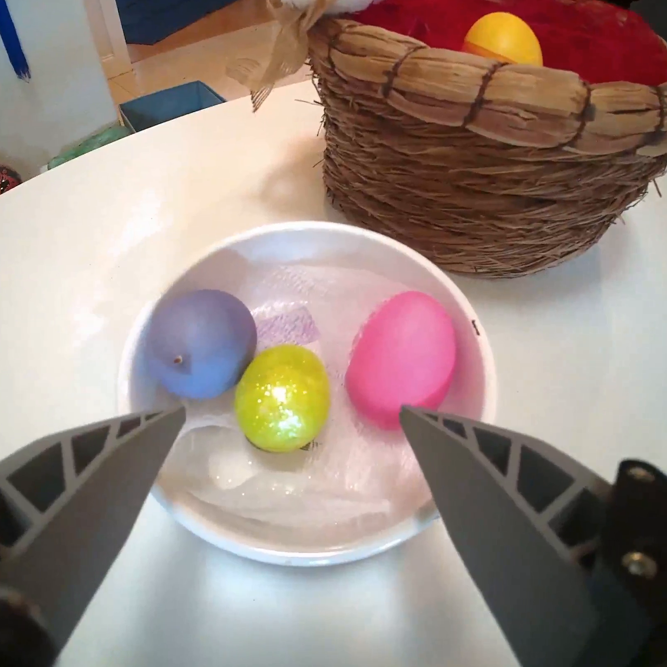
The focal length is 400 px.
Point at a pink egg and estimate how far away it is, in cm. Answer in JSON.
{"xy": [402, 356], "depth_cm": 14.4}
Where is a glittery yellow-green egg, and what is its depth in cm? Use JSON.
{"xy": [280, 397], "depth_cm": 13.6}
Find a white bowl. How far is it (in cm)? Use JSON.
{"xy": [307, 549], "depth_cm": 10.7}
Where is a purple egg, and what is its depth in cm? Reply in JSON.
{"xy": [202, 343], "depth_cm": 14.2}
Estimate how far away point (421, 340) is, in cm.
14.6
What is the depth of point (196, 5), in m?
3.15
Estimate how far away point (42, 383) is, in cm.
19.9
